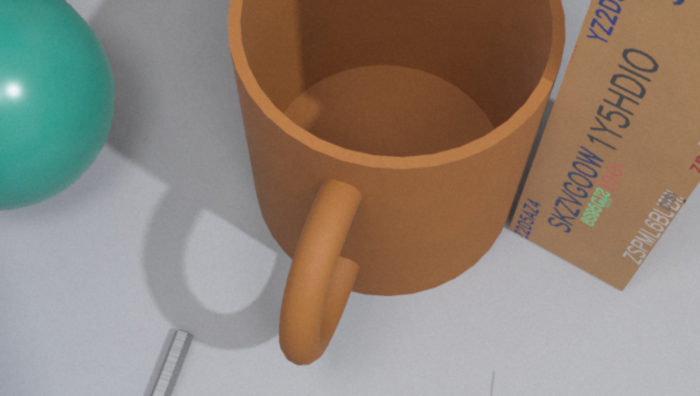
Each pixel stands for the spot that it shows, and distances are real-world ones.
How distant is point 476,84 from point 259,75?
73 mm

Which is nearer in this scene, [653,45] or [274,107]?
[653,45]

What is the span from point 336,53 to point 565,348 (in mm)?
113

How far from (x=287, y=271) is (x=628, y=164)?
10.9 cm

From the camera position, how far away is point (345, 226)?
240 mm

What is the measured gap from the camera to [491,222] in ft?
0.947

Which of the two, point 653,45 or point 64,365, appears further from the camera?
point 64,365

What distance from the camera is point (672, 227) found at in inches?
12.56

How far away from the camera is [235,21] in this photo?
24.9 cm

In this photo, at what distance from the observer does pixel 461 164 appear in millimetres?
237

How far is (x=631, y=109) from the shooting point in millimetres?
234

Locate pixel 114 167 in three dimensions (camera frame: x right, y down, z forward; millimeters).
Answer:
(-74, -10, 327)

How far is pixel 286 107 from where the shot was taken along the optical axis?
33.0cm

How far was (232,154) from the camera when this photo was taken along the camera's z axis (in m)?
0.329

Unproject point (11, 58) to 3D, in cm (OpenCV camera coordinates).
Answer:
(-8.7, -3.6, 26.9)

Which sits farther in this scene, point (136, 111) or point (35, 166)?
point (136, 111)

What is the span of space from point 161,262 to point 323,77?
0.078m
